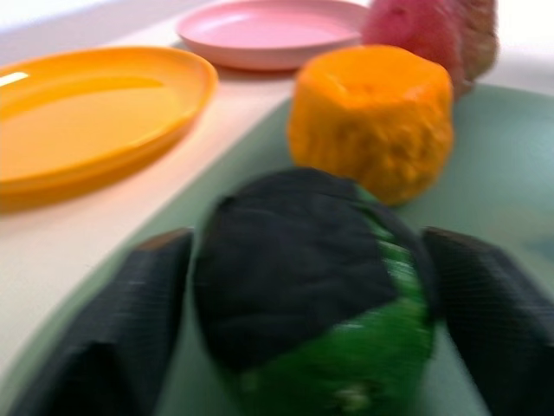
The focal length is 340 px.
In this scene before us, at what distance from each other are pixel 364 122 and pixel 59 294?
13.2cm

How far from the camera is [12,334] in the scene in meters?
0.12

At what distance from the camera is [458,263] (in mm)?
82

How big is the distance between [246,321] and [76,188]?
0.16 metres

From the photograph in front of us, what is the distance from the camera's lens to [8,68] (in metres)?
0.28

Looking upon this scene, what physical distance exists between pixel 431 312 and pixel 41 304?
137 millimetres

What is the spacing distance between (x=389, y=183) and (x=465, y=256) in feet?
0.17

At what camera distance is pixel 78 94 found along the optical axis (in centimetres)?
27.6

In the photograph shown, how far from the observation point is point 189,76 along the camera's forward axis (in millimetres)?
269

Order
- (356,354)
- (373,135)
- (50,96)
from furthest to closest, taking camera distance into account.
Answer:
(50,96) > (373,135) > (356,354)

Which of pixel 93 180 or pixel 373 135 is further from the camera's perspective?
pixel 93 180

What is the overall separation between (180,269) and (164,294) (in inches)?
0.42

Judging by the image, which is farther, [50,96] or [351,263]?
[50,96]

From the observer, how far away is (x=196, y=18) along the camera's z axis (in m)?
0.38

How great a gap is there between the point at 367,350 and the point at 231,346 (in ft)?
0.09

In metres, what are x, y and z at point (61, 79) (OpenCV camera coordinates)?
(-0.186, -0.113, 0.292)

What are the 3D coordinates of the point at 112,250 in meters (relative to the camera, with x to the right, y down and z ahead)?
(-0.072, 0.018, 0.149)

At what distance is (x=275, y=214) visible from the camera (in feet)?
0.26

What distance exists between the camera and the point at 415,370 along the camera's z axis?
0.07 metres

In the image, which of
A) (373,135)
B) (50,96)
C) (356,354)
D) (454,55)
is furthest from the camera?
(50,96)

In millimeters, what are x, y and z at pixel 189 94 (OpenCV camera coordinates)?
(-66, -86, 255)

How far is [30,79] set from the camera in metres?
0.28

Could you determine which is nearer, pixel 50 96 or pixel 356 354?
pixel 356 354
